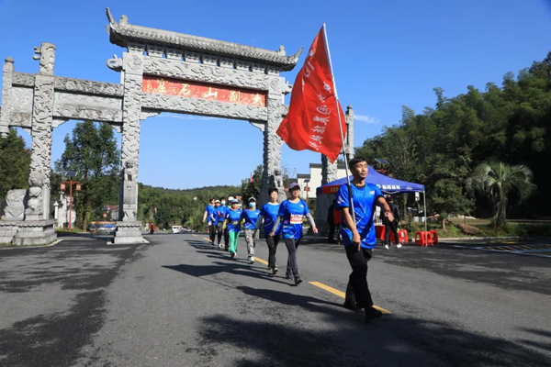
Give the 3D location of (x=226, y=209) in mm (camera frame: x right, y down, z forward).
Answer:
(-1577, 840, 12352)

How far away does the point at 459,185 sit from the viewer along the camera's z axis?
2886cm

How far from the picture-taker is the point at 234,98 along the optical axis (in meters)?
19.8

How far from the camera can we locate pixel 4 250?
1251 cm

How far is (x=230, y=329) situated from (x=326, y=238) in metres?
15.9

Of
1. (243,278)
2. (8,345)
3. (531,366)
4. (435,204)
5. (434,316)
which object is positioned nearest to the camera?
(531,366)

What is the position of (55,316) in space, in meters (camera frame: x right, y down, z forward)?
(-2.66, 1.62, 4.66)

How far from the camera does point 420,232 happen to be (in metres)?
15.1

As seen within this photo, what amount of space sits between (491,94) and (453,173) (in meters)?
17.1

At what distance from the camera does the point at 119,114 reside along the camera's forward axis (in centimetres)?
1758

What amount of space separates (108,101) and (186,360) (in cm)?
1656

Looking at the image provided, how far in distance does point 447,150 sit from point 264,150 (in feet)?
76.3

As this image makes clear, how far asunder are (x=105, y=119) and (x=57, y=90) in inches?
88.9

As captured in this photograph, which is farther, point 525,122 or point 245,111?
point 525,122

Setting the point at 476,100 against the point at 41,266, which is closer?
the point at 41,266

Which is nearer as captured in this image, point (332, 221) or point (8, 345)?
point (8, 345)

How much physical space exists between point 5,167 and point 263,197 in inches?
758

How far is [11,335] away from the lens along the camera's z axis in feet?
13.0

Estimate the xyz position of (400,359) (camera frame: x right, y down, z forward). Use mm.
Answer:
(1063, 1491, 3262)

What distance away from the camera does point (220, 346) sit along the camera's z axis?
11.9 feet

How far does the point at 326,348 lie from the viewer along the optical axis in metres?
3.52

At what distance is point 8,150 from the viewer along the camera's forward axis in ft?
91.9

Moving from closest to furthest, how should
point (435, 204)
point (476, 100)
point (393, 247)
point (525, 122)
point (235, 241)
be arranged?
point (235, 241) < point (393, 247) < point (435, 204) < point (525, 122) < point (476, 100)
